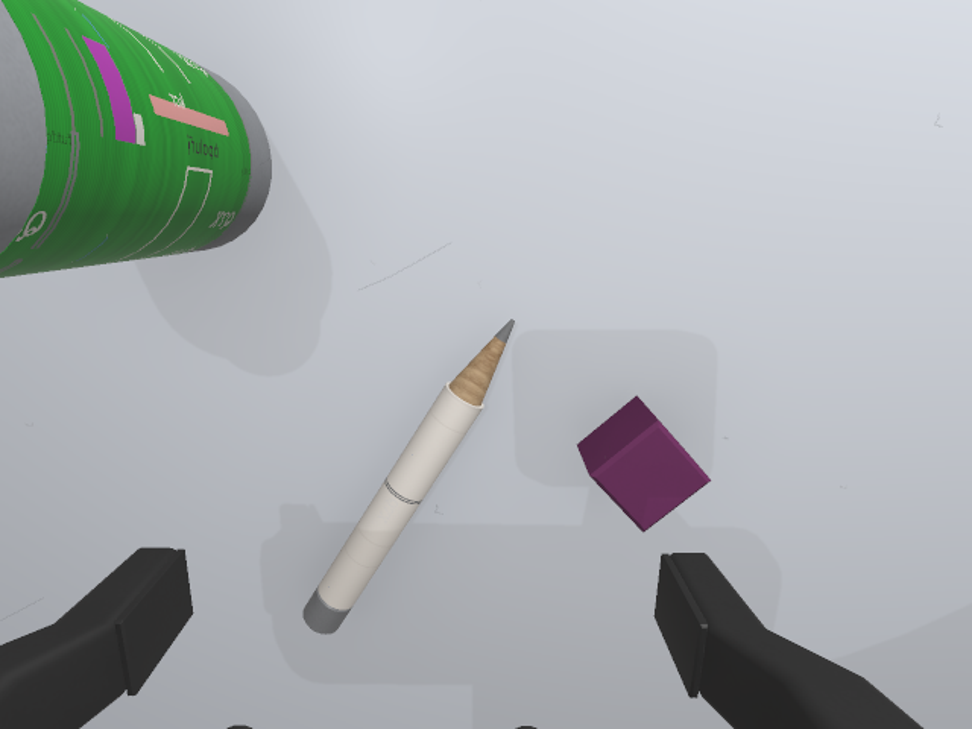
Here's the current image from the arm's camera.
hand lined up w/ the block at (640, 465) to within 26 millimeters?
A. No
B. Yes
A
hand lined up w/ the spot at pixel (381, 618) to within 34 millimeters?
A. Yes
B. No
B
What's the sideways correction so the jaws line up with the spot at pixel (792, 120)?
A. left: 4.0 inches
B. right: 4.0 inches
B
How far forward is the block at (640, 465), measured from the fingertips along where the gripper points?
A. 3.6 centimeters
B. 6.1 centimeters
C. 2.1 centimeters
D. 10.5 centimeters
A
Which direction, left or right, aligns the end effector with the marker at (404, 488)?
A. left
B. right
A
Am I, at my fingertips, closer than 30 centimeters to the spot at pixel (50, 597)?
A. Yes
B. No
A
